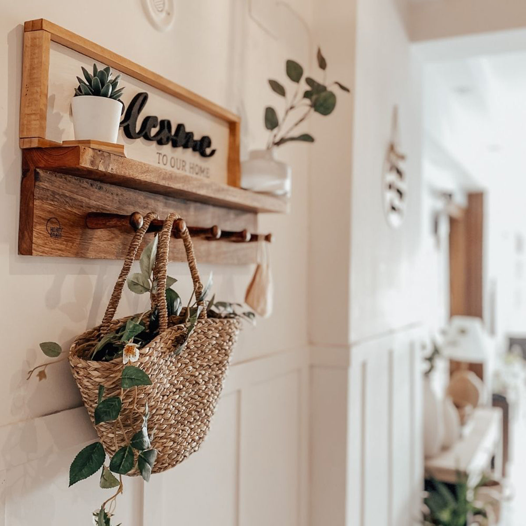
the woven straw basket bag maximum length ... 45 cm
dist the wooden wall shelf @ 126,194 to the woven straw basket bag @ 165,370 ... 36 cm
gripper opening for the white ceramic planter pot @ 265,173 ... 12 cm
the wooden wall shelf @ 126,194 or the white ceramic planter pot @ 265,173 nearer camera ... the wooden wall shelf
